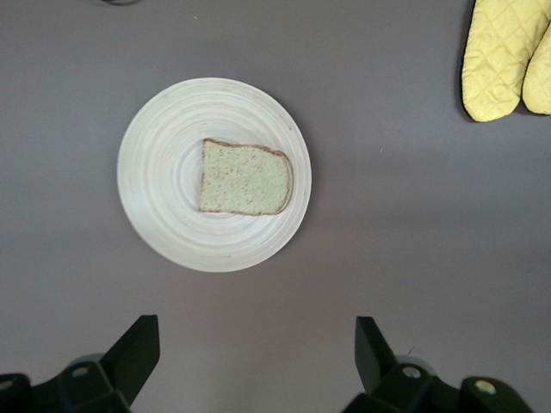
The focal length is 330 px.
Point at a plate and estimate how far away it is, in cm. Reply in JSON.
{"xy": [220, 109], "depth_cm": 51.1}
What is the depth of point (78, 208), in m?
0.56
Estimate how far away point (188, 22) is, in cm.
51.0
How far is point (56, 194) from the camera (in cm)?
55.4
